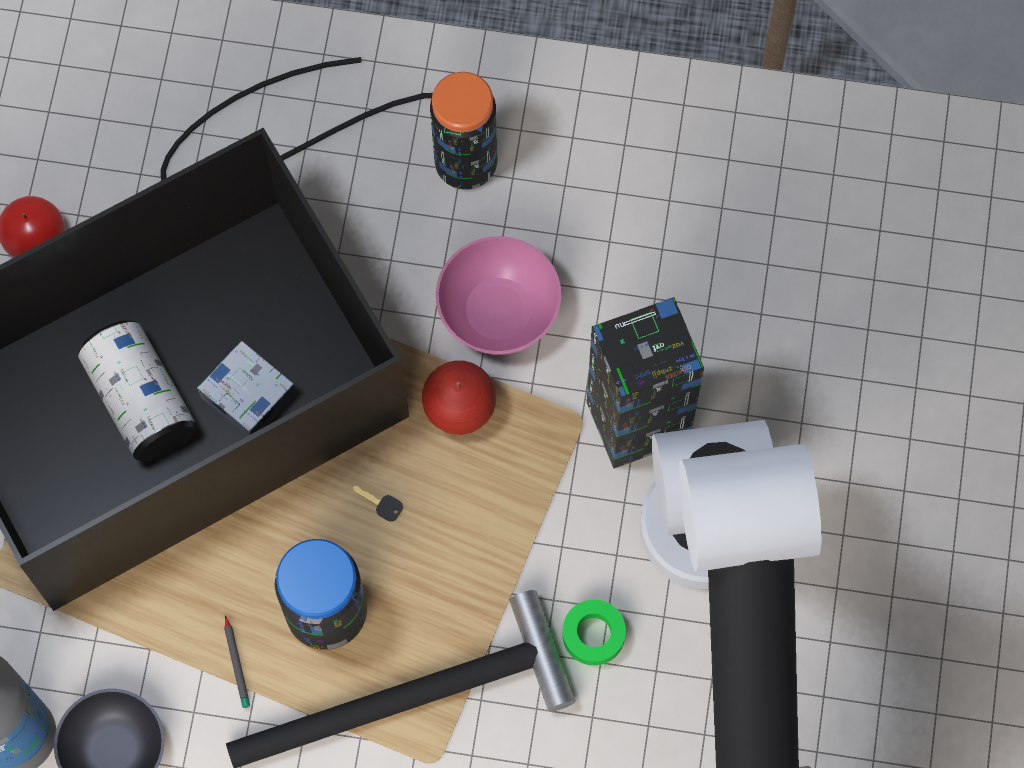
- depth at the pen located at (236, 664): 2.40 m.
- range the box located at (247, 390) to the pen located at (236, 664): 0.26 m.
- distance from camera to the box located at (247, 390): 2.46 m.
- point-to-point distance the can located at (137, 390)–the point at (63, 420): 0.10 m.
